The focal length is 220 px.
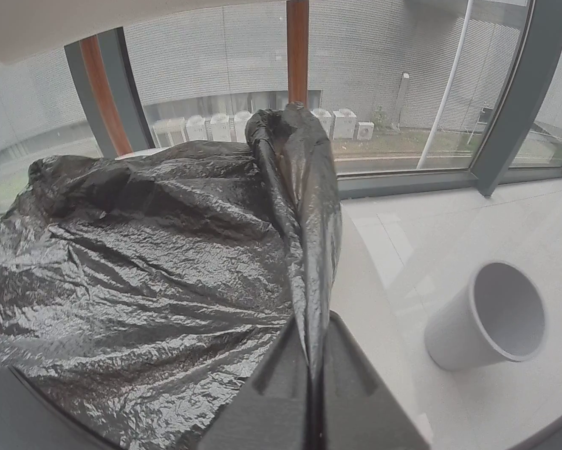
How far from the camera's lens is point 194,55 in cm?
45.2

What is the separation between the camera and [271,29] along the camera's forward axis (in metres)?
0.43

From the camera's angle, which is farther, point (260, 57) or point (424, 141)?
point (424, 141)

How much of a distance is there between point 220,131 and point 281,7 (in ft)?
1.26

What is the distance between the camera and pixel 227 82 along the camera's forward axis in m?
0.52

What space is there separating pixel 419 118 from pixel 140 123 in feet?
3.01

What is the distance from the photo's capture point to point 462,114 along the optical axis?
2.059ft

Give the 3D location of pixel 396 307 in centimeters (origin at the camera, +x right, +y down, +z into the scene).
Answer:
(30.7, 23.3, 53.7)

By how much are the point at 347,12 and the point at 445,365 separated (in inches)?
36.01

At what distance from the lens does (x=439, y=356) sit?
39.6 cm

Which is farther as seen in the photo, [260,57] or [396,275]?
[396,275]

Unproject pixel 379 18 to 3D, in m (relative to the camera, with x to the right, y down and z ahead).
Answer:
(0.254, -0.554, 0.400)

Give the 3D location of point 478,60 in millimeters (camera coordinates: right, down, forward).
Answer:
(699, -578, 459)

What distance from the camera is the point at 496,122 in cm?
62.2

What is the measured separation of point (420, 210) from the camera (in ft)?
2.47

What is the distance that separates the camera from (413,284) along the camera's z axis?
1.855 ft

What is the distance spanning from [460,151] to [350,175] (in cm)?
55.4

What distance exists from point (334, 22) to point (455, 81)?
50.2cm

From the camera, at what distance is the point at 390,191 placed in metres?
0.78

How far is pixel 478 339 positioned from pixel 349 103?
2.233ft

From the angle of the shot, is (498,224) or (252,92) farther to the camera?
(498,224)
